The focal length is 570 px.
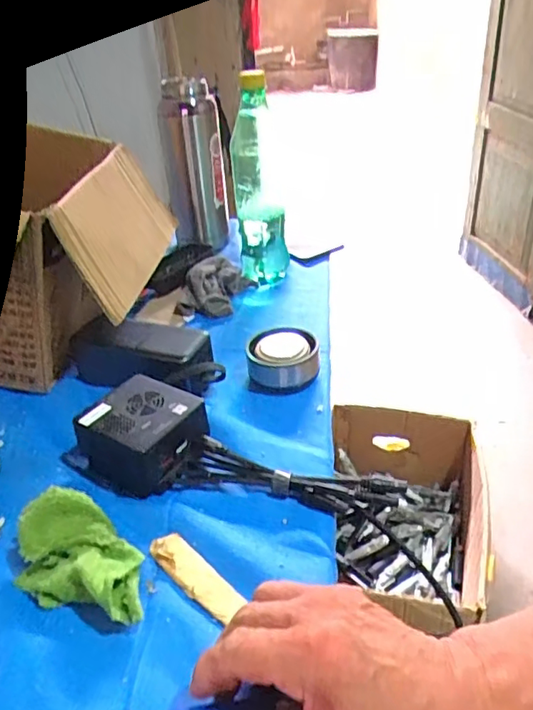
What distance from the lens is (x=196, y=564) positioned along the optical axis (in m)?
0.368

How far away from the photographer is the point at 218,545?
1.258ft

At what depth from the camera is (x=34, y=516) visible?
0.366 m

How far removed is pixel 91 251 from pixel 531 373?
1319 mm

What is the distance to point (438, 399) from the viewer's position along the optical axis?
2037mm

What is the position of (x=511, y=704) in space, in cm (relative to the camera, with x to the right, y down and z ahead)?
(10.7, 15.3, 24.9)

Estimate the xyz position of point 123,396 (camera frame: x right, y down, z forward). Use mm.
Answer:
(-114, 33, 451)

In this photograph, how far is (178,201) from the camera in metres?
0.787

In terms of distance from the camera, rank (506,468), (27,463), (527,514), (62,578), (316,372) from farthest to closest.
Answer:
(506,468) → (527,514) → (316,372) → (27,463) → (62,578)

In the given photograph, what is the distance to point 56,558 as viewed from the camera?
37.0cm

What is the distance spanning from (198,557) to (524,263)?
1.513 metres

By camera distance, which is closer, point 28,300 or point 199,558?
point 199,558

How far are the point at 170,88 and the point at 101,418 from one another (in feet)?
1.610

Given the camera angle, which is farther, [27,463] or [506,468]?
[506,468]

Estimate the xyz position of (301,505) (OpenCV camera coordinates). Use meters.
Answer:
(0.025, 0.108, 0.408)

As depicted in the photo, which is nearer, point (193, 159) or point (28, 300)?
point (28, 300)

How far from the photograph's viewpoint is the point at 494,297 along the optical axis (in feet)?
5.918

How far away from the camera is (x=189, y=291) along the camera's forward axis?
0.661 meters

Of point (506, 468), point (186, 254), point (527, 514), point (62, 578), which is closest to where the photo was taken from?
point (62, 578)

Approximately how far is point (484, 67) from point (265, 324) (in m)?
1.741

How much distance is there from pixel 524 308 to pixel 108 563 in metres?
1.596

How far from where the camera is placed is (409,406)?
2.185m

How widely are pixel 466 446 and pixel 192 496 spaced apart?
0.866 metres
